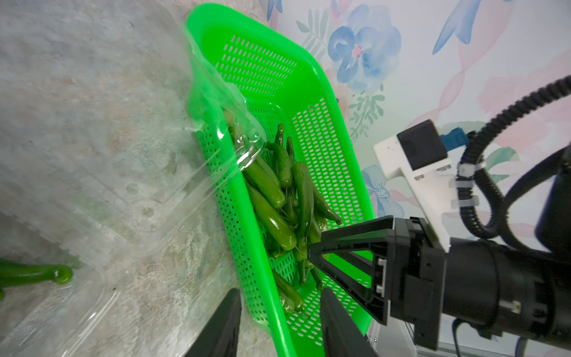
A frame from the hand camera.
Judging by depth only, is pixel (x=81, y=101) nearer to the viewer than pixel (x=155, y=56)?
Yes.
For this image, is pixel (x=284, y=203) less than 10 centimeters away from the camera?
No.
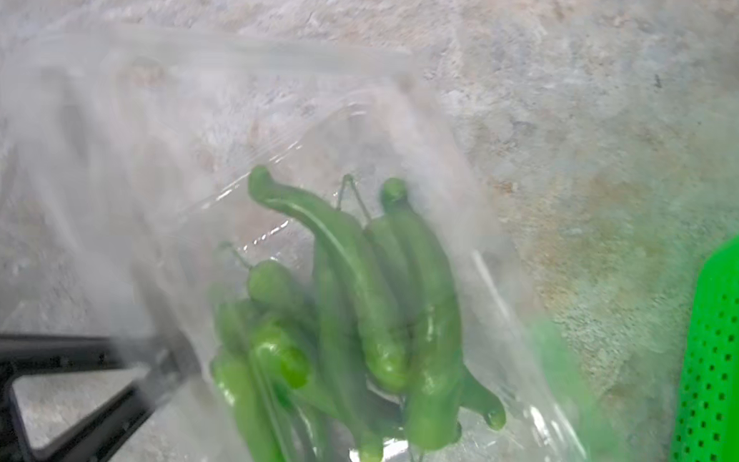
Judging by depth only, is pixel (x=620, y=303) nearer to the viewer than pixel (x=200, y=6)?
Yes.
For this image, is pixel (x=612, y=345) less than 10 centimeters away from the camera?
No.
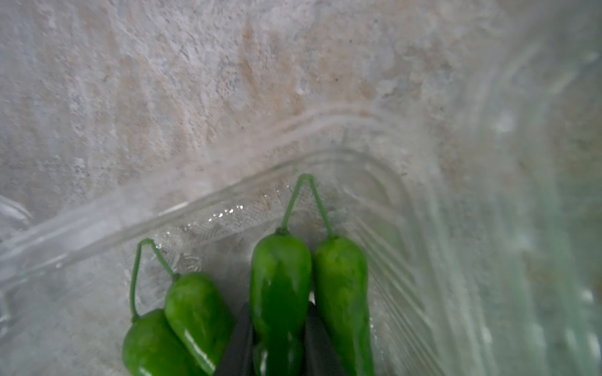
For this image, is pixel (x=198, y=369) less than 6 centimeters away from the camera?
No.
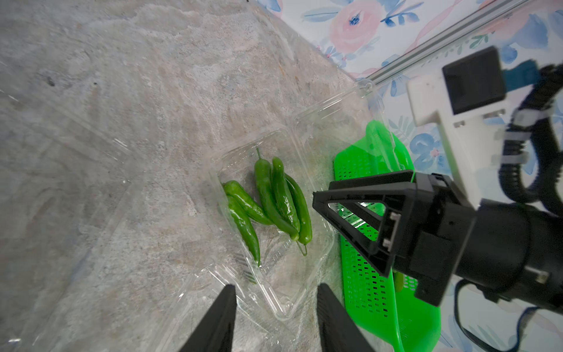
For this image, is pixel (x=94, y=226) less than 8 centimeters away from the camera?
No.
